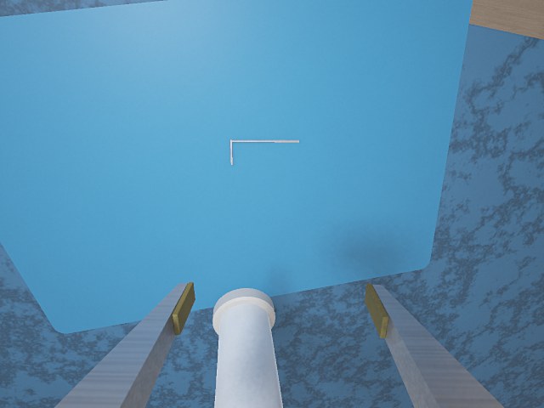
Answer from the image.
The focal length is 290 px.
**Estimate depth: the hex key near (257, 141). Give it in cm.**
32.0 cm

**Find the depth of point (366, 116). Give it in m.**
0.328 m

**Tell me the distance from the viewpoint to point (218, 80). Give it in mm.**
291 mm

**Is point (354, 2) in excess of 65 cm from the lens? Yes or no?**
no

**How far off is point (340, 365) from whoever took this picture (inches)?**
20.2 in

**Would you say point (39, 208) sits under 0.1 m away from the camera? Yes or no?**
no

